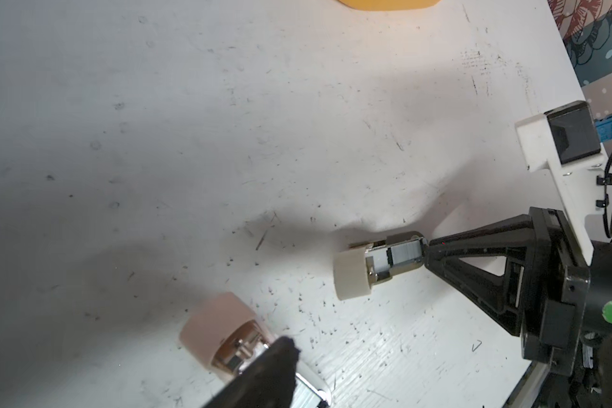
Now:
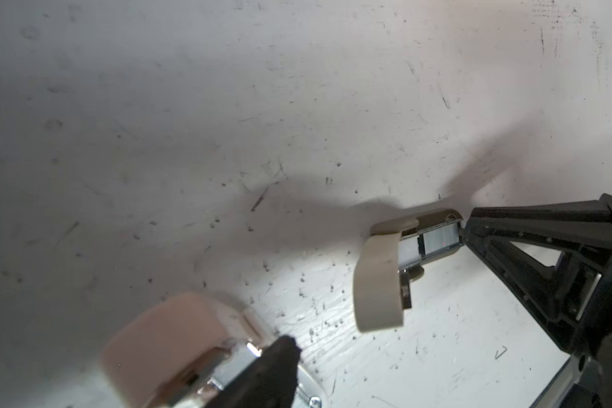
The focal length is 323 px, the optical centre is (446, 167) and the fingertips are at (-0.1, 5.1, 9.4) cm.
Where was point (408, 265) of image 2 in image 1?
[378, 271]
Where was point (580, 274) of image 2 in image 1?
[511, 271]
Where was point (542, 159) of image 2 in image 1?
[490, 180]
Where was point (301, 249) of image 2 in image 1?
[297, 275]
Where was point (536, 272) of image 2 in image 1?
[489, 282]
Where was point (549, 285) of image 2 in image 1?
[499, 289]
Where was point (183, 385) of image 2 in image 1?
[232, 348]
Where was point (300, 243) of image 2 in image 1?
[295, 270]
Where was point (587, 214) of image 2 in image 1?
[514, 225]
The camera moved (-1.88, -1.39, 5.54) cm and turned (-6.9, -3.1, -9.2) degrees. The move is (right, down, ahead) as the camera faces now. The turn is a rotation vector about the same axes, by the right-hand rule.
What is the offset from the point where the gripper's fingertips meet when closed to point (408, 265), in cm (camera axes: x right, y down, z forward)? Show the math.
In image 1: (378, 271)
Lens distortion: small
With the camera's turn undone = (378, 271) rotated by (6.9, 3.1, 9.2) degrees = (386, 219)
Parallax in y = 219 - 265 = -46 px
Pixels from centre = 219 - 167 = 52 px
Depth = (focal length · move down - pixels from centre · move ahead) / parallax = (323 · (-1.39) - 52 · 5.54) / (-46) = (-448.97 - 288.08) / (-46) = -737.05 / (-46) = 16.0 cm
Right of the camera ≈ -1.9 cm
Down from the camera ≈ 4.6 cm
Offset = (right, down, depth) - fingertips = (-1.9, 4.6, 16.0) - (-0.1, 5.1, 9.4) = (-1.8, -0.5, 6.6) cm
Between the fingers? no
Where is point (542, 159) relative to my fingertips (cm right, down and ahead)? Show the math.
In image 1: (490, 180)
Lens distortion: small
With the camera's turn undone = (490, 180) rotated by (6.9, 3.1, 9.2) degrees = (508, 150)
Parallax in x = 508 - 542 = -34 px
Pixels from centre = 508 - 446 = 62 px
Depth = (focal length · move right - pixels from centre · move ahead) / parallax = (323 · (-1.88) - 62 · 5.54) / (-34) = (-607.24 - 343.48) / (-34) = -950.72 / (-34) = 28.0 cm
Right of the camera = (x - centre x) · depth / focal length = (542 - 446) · 28.0 / 323 = 8.3 cm
Down from the camera = (y - centre y) · depth / focal length = (159 - 167) · 28.0 / 323 = -0.7 cm
Offset = (right, down, depth) - fingertips = (8.3, -0.7, 28.0) - (-0.1, 5.1, 9.4) = (8.4, -5.8, 18.6) cm
Between the fingers? no
